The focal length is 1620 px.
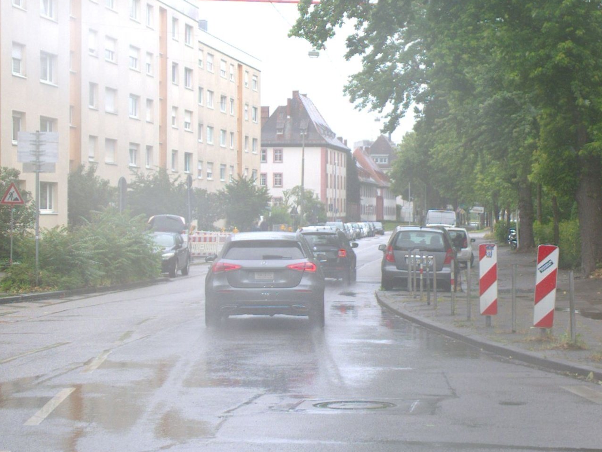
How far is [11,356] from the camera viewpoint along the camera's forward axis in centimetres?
1869

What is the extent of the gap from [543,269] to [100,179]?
57762mm

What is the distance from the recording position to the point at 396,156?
23.1 metres

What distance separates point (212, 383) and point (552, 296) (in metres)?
5.53

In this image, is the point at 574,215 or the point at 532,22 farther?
the point at 532,22

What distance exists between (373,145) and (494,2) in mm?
18843

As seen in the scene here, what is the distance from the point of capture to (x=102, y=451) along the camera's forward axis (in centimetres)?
1047

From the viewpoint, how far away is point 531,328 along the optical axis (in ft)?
65.2

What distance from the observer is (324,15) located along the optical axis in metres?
44.4

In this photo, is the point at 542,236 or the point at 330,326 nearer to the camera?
the point at 542,236

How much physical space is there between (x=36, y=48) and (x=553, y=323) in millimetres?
49506

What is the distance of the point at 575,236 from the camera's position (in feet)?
65.0

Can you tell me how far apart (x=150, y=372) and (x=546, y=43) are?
19.6 metres

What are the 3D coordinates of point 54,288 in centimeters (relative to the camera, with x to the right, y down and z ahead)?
(-579, 146, 3794)

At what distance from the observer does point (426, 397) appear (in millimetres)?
22892

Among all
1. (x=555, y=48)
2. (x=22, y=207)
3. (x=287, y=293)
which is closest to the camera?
(x=287, y=293)

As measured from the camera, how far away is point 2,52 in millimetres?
62904

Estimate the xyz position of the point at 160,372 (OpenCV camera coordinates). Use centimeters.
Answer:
(-198, 205, 2284)

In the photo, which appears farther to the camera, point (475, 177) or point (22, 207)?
point (22, 207)

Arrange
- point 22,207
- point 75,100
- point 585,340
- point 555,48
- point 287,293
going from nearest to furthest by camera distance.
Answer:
point 585,340 < point 287,293 < point 555,48 < point 22,207 < point 75,100

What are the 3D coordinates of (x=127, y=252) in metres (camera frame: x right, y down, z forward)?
(-4.78, 0.73, 44.58)

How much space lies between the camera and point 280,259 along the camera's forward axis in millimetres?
23028

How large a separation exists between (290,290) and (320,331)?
2.41 feet
